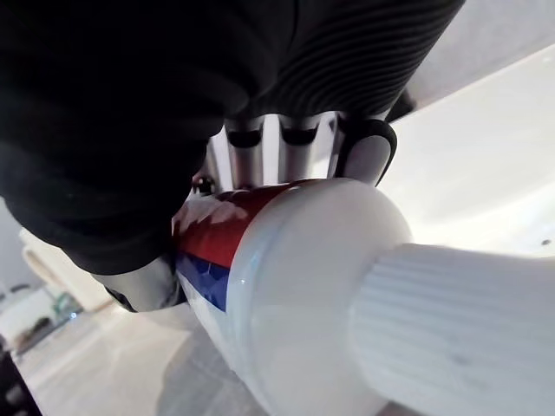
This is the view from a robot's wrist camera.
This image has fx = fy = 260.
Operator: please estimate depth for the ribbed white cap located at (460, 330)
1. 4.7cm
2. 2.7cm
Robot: 1
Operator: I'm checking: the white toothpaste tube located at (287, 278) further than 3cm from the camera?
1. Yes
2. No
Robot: 1
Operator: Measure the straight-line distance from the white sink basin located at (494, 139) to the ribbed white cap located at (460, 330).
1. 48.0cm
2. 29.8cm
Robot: 2
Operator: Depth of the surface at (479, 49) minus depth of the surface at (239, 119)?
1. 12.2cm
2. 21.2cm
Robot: 2
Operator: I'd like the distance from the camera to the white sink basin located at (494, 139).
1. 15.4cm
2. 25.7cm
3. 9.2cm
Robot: 2
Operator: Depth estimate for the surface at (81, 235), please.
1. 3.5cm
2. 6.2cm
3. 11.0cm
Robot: 2
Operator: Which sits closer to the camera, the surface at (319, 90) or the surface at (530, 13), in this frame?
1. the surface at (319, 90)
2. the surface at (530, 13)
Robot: 1
